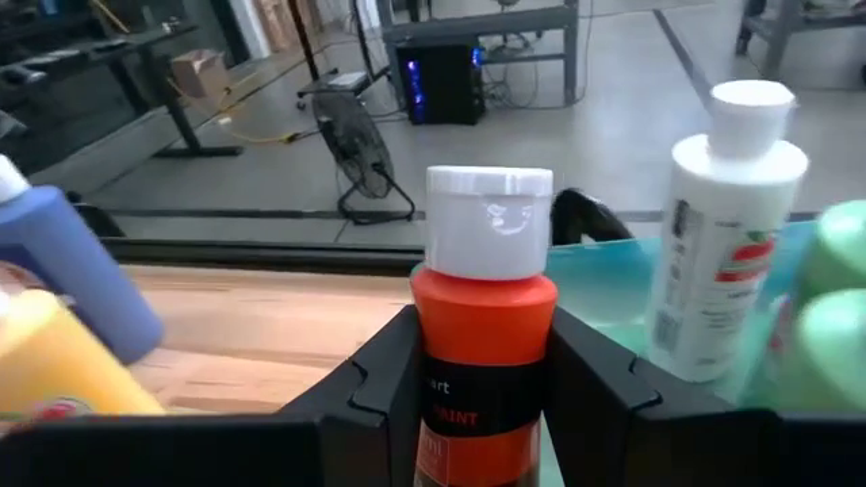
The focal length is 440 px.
Width-wise, the white cap @ 489,202 comes in at twenty-five millimetres.
The vector from the small purple bottle @ 56,259 to the orange-red paint bottle @ 485,295 has a length of three hundred twenty-seven millimetres.
